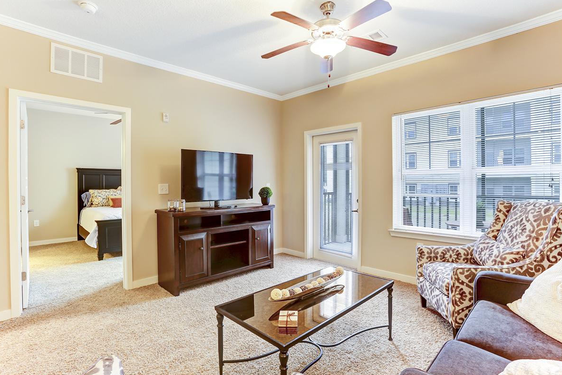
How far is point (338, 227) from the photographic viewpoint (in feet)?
14.1

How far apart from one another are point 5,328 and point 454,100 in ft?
15.6

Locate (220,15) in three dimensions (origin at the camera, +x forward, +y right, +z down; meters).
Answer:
(2.50, -0.53, -1.50)

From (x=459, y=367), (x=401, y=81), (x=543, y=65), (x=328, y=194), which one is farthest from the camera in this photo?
(x=328, y=194)

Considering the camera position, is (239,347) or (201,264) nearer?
(239,347)

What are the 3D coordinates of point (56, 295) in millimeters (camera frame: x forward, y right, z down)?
(3066, -2424, 1165)

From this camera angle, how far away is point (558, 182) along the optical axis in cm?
254

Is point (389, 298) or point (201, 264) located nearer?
point (389, 298)

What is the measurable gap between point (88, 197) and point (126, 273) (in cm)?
357

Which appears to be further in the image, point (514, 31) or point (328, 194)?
point (328, 194)

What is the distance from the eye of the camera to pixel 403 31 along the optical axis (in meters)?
2.76

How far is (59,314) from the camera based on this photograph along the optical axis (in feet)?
8.61

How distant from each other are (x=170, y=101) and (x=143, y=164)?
34.4 inches

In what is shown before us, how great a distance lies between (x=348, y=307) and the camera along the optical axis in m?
1.72

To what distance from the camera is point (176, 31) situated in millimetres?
2749

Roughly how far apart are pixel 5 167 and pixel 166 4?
2.03 meters

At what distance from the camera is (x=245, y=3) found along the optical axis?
91.4 inches

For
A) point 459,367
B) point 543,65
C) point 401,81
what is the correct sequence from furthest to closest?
1. point 401,81
2. point 543,65
3. point 459,367

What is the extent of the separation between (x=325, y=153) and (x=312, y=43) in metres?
2.24

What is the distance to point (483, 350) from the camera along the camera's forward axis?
1.20 meters

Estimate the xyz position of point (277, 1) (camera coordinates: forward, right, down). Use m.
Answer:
(2.30, -0.03, -1.50)

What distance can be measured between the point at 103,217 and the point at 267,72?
11.4 ft

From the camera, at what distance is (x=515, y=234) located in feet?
7.38
